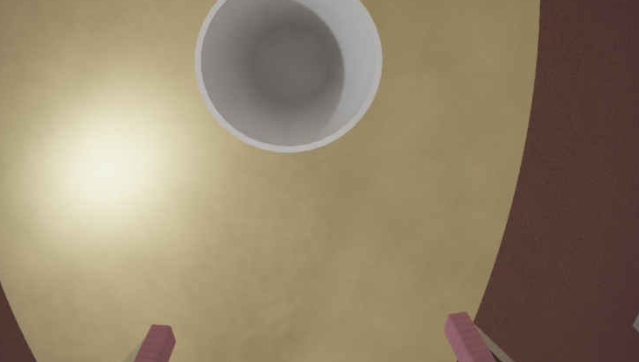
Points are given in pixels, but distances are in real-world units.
range point x=494, y=277 to point x=632, y=170:
90 centimeters.
point x=432, y=128 vs point x=632, y=170 farther:
Point x=632, y=170.
distance camera to point x=92, y=358:
35 centimeters.
